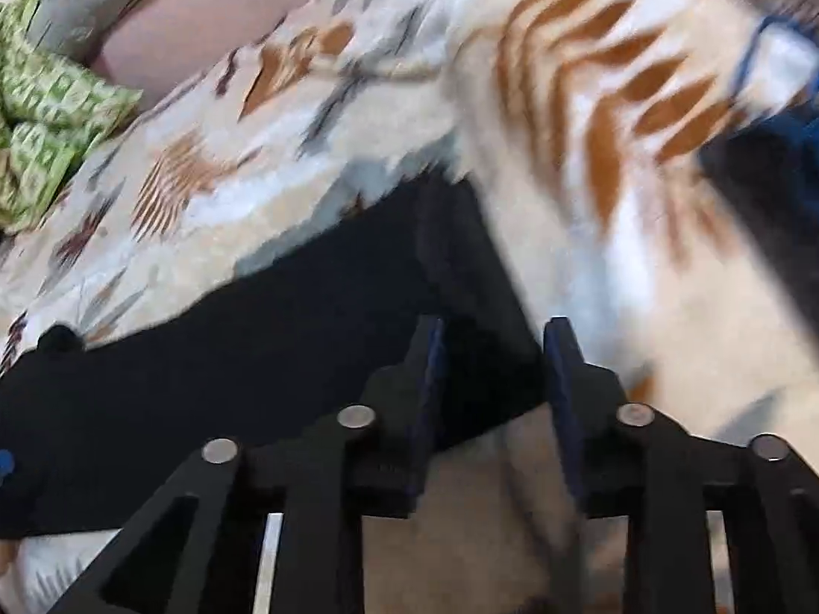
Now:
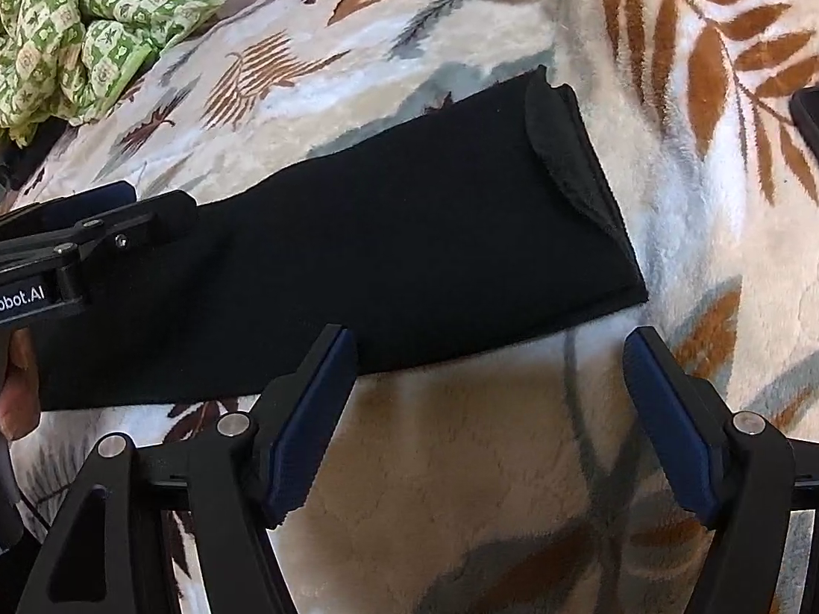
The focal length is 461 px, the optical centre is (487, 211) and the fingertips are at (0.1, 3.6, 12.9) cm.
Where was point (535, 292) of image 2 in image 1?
[460, 404]
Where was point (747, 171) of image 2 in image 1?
[656, 244]
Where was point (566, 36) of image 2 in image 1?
[466, 120]
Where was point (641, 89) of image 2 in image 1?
[542, 176]
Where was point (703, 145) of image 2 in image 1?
[607, 231]
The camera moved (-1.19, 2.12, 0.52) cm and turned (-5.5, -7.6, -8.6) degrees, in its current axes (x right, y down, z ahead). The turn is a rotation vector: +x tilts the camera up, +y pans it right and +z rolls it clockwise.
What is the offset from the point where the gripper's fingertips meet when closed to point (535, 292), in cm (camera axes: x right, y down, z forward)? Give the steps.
Match in image 1: (460, 404)
Lens distortion: too large to triangulate
Depth by eye ≈ 13.0 cm
Right of the camera = (x - centre x) * depth / focal length = (535 - 487) * 13.0 / 461 = 1.4 cm
Down from the camera = (y - centre y) * depth / focal length = (292 - 211) * 13.0 / 461 = 2.3 cm
Offset = (right, down, depth) - fingertips = (1.4, 2.3, 13.0) - (0.1, 3.6, 12.9) = (1.3, -1.3, 0.1) cm
Between the fingers? maybe
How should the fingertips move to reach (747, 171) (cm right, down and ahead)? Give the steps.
Match in image 1: (656, 244)
Lens distortion: too large to triangulate
Depth by eye ≈ 13.1 cm
Right of the camera ≈ 8.4 cm
Down from the camera ≈ -1.3 cm
Offset = (right, down, depth) - fingertips = (8.4, -1.3, 13.1) - (0.1, 3.6, 12.9) = (8.3, -4.9, 0.2) cm
Between the fingers? no
